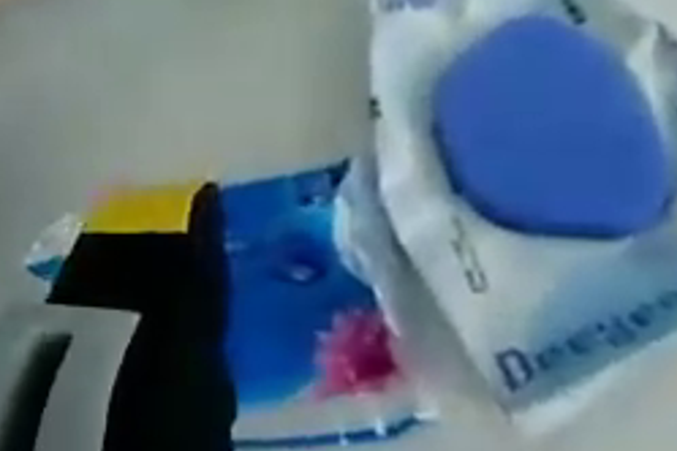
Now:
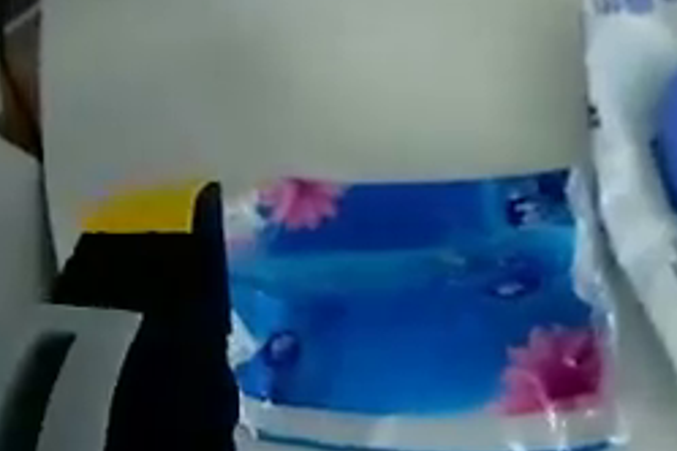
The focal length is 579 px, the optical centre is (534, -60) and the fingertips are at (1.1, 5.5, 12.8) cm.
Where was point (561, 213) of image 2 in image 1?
[345, 200]
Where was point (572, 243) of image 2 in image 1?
[332, 222]
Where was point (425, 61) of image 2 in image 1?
[230, 73]
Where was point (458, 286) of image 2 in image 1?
[248, 274]
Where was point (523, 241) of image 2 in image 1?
[304, 227]
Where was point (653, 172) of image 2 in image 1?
[434, 156]
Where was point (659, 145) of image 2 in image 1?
[438, 130]
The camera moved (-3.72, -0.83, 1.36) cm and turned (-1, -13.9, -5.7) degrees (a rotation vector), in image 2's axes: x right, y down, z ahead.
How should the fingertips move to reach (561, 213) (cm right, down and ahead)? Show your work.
In image 1: (345, 200)
Lens distortion: too large to triangulate
Depth: about 17.4 cm
Right of the camera: about 0.9 cm
Down from the camera: about 8.9 cm
From the fingertips = (right, down, depth) - fingertips = (0.9, 8.9, 17.4) - (1.1, 5.5, 12.8) = (-0.2, 3.4, 4.6) cm
Between the fingers? no
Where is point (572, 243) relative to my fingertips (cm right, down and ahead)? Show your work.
In image 1: (332, 222)
Lens distortion: too large to triangulate
Depth: about 13.4 cm
Right of the camera: about 1.0 cm
Down from the camera: about 7.8 cm
From the fingertips = (right, down, depth) - fingertips = (1.0, 7.8, 13.4) - (1.1, 5.5, 12.8) = (-0.1, 2.3, 0.6) cm
Between the fingers? no
